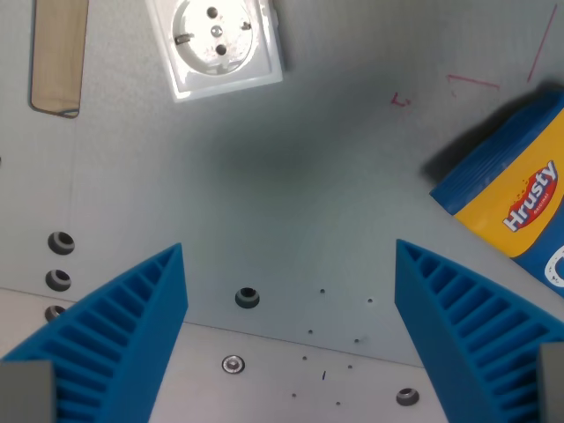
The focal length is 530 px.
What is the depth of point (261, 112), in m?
0.34
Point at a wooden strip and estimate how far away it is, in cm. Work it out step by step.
Position in the image: (57, 54)
Edges: (31, 56), (83, 59)
Span in pixels = sqrt((83 - 31)^2 + (59 - 56)^2) = 52 px
Real span: about 3.1 cm
Distance from the camera = focal length * real span / span in pixels = 530 * 3.1 / 52 = 31.6 cm
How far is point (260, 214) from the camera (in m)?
0.36
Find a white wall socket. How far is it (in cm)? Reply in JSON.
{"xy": [218, 41], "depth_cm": 28.8}
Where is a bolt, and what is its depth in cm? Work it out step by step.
Position in the image: (233, 363)
Edges: (221, 364), (244, 364)
Span in pixels = 244 - 221 = 23 px
Real span: about 1.8 cm
Distance from the camera = focal length * real span / span in pixels = 530 * 1.8 / 23 = 41.5 cm
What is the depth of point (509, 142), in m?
0.32
